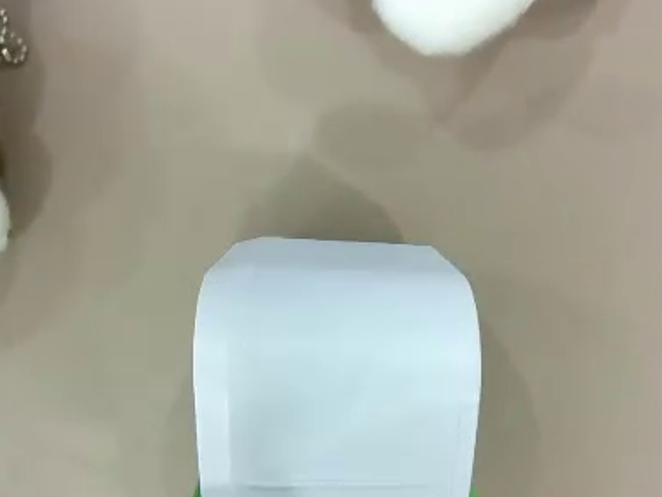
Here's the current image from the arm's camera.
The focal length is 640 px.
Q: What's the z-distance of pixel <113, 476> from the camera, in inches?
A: Around 7.5 in
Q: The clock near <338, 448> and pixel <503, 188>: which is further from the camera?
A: Pixel <503, 188>
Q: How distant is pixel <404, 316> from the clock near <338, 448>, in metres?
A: Around 0.023 m
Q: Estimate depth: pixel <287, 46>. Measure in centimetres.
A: Around 16.2 cm
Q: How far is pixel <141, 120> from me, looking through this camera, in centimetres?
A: Around 16.9 cm
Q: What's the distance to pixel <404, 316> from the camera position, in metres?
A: Around 0.098 m
